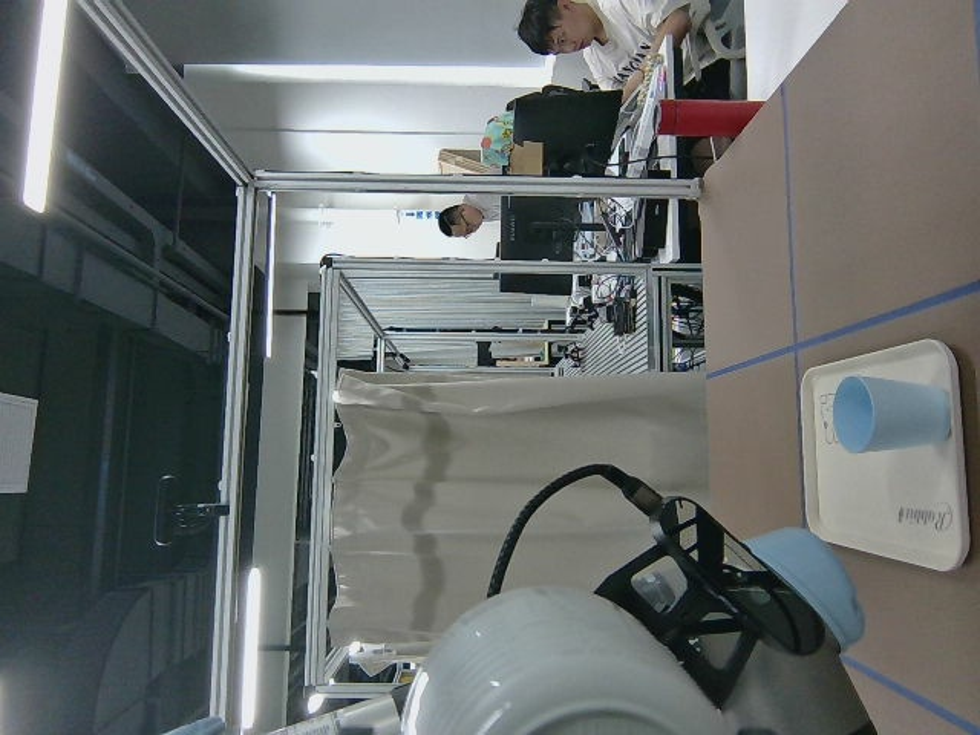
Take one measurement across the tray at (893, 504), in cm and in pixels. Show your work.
Actual size ≈ 22.1 cm
Opposite edges: (875, 353), (890, 556)
Size in pixels = √((890 − 875)² + (556 − 353)²) = 204 px
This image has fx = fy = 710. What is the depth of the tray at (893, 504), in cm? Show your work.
Distance = focal length × actual size ÷ size in pixels = 710 × 22.1 ÷ 204 = 76.9 cm
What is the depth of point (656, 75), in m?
2.156
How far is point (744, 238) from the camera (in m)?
1.203
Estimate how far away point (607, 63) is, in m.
2.688
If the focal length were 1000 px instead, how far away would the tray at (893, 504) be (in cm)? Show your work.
Distance = focal length × actual size ÷ size in pixels = 1000 × 22.1 ÷ 204 = 108.3 cm
